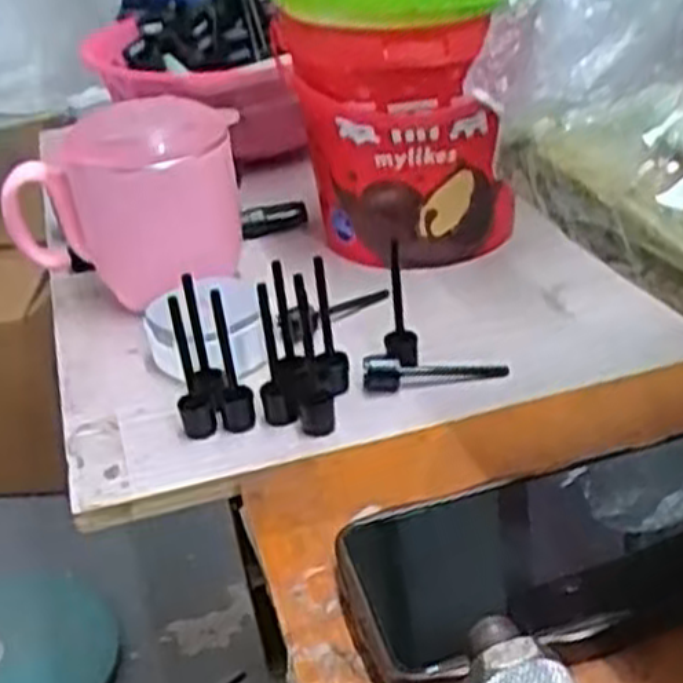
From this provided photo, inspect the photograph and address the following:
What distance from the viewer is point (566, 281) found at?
1.699ft

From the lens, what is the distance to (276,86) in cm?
64.2

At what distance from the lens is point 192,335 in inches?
18.19

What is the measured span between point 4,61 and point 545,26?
1.081 metres

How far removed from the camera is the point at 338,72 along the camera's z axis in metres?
0.513

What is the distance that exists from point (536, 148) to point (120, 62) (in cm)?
37.5

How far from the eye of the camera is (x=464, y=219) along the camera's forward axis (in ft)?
1.796

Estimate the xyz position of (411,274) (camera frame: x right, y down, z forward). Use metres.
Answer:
(0.036, -0.035, 0.556)

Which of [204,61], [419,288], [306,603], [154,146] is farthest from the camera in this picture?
[204,61]

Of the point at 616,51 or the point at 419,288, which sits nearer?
the point at 616,51

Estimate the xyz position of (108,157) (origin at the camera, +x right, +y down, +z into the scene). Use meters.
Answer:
(-0.107, -0.084, 0.500)

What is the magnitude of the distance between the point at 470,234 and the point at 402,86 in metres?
0.094

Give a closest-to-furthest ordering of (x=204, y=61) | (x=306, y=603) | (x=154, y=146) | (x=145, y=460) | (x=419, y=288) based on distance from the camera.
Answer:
(x=306, y=603), (x=145, y=460), (x=154, y=146), (x=419, y=288), (x=204, y=61)

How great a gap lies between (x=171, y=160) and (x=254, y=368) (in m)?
0.102

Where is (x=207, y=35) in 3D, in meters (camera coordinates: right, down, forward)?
(-0.083, -0.190, 0.673)

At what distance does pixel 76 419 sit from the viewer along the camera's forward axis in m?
0.468

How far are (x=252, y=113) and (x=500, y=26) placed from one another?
0.681 ft

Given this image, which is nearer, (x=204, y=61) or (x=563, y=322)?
(x=563, y=322)

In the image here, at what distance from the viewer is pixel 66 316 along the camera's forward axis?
1.834 feet

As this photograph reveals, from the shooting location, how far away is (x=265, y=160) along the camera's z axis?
0.683 metres

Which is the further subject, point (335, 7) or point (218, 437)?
point (335, 7)

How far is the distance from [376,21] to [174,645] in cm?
98.2

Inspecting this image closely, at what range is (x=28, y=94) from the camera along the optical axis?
1440 millimetres
